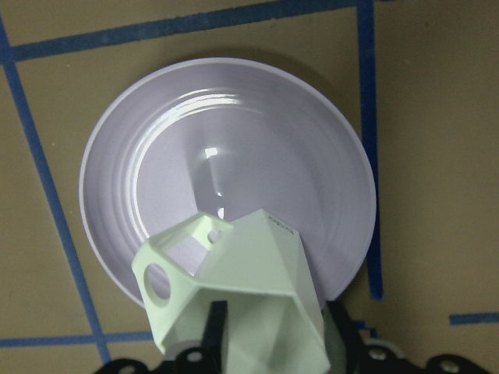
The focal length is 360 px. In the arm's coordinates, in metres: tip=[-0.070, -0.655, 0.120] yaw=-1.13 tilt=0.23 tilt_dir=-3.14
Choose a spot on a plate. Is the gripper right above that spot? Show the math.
Plate: at (226, 138)
Going straight down, the gripper lands at: (280, 277)
Offset right in the picture: about -0.040 m
Offset up in the picture: about 0.061 m
Picture right, in the arm's axes = (cos(yaw), sin(yaw)) = (cos(-1.13), sin(-1.13)) = (0.427, -0.904)
Picture up, in the arm's axes = (-sin(yaw), cos(yaw)) = (0.904, 0.427)
Move = offset right * picture right + offset up * picture up = -0.040 * (0.427, -0.904) + 0.061 * (0.904, 0.427) = (0.038, 0.062) m
New position = tip + move = (-0.070, -0.655) + (0.038, 0.062) = (-0.032, -0.593) m
Length of the move = sqrt(0.038^2 + 0.062^2) = 0.073 m
Lined up (within 0.02 m)? 0.073 >= 0.02, so no
